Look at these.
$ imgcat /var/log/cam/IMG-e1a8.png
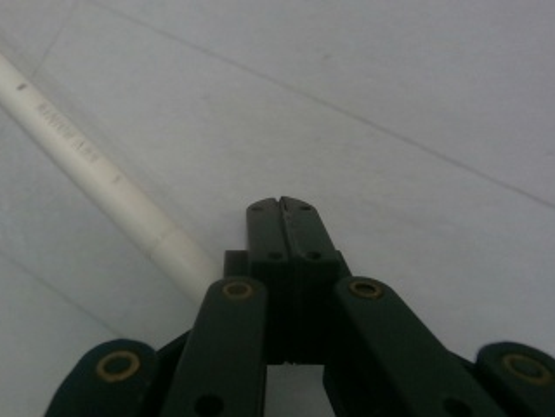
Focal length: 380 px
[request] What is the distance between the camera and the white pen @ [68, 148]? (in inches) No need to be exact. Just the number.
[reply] 5
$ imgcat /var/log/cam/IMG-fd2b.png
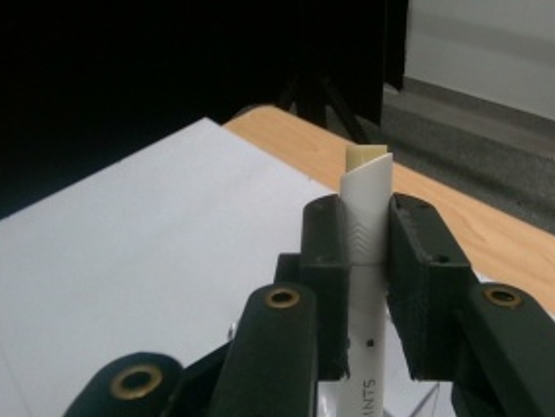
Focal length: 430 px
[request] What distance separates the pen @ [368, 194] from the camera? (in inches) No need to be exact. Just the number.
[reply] 4
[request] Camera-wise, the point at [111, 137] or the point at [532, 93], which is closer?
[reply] point at [111, 137]
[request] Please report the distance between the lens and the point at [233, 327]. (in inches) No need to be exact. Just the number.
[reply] 13
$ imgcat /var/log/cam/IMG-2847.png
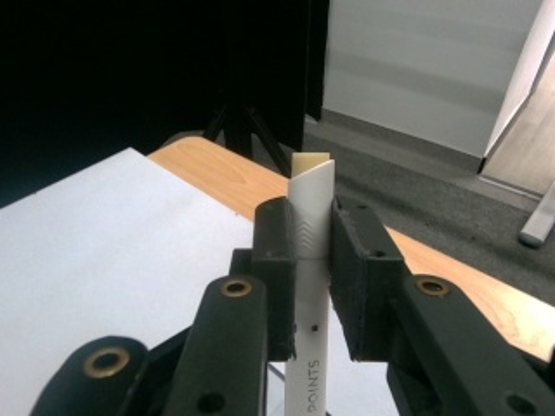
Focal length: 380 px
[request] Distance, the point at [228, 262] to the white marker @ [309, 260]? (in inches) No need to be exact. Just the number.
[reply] 10
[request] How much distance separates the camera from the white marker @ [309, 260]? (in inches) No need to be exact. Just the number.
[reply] 4
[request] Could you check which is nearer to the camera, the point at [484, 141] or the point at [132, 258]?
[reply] point at [132, 258]
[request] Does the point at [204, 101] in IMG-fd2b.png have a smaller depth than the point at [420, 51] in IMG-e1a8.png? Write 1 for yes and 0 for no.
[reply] 0
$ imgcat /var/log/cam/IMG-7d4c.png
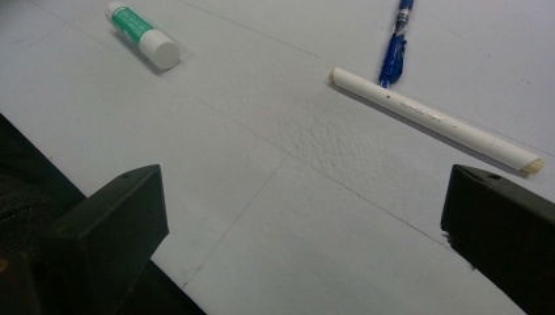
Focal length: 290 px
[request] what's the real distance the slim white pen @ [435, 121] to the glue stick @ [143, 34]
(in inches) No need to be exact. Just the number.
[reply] 10
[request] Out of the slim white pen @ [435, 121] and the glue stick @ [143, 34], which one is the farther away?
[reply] glue stick
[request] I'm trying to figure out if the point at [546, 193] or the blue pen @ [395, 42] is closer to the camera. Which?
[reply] point at [546, 193]
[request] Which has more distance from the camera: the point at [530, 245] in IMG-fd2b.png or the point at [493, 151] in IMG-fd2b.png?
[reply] point at [493, 151] in IMG-fd2b.png
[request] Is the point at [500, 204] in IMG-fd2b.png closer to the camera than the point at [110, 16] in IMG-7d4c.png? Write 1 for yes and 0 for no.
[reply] 0
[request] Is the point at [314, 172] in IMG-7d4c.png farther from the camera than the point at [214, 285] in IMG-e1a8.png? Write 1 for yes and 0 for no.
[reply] 1
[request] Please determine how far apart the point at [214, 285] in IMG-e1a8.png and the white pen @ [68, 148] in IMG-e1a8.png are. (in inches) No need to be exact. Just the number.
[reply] 3
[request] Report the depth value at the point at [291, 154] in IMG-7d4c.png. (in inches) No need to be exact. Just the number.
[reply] 8
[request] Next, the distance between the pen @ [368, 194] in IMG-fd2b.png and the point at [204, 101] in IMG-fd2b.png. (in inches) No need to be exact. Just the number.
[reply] 46
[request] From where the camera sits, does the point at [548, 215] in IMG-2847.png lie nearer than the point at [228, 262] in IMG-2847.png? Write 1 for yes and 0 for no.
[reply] 0
